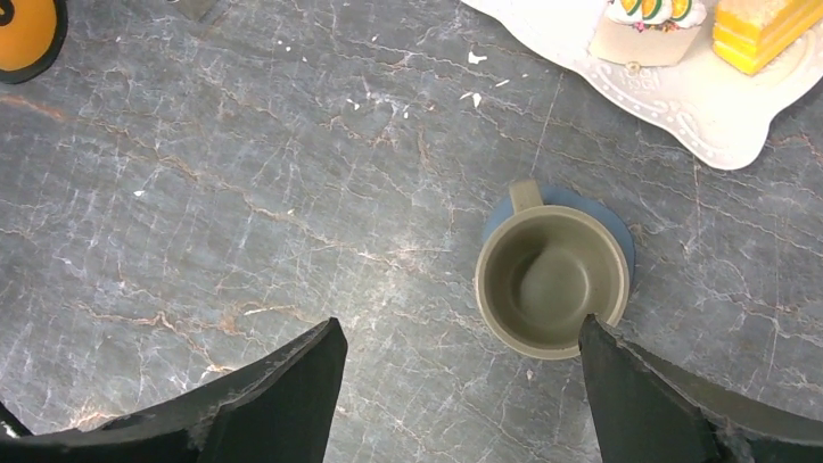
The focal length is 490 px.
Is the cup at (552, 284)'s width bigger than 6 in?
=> No
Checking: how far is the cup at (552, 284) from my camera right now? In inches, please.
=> 10.5 in, roughly.
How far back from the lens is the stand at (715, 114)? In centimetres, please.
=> It's roughly 25.3 cm from the lens.
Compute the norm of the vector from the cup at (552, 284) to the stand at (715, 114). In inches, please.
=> I'd say 4.8 in.
